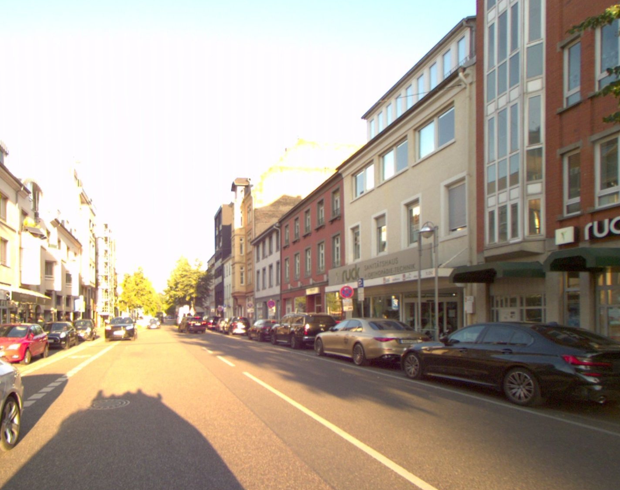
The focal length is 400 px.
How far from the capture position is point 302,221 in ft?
102

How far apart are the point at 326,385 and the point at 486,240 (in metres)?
8.11

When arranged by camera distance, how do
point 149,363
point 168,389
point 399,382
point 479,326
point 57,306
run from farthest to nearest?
1. point 57,306
2. point 479,326
3. point 149,363
4. point 399,382
5. point 168,389

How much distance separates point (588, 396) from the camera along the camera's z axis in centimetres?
673

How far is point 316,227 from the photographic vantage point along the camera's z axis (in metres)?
28.4

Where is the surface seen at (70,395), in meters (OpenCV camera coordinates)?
(-4.99, 3.10, 7.10)

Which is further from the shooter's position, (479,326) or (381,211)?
(381,211)

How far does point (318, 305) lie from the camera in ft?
94.2

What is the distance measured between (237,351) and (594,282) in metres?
12.1

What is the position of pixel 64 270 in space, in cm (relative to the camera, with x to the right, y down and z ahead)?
(-2427, 206, 3534)

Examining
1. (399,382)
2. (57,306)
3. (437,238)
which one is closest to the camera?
(399,382)

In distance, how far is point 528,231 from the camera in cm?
1315

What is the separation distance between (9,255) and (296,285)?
2032 cm

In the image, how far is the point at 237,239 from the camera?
48.4m

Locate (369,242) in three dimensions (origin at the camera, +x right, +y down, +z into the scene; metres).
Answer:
(2.73, 0.01, 21.80)

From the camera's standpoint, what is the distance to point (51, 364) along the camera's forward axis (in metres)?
12.4

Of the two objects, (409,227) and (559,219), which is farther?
(409,227)

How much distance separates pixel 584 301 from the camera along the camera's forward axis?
1175 cm

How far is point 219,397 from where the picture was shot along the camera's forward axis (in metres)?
7.22

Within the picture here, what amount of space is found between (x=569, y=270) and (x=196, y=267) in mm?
50140

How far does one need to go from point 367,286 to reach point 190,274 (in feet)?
170

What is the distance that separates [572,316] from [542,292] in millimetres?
938

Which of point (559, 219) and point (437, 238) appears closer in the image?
point (559, 219)
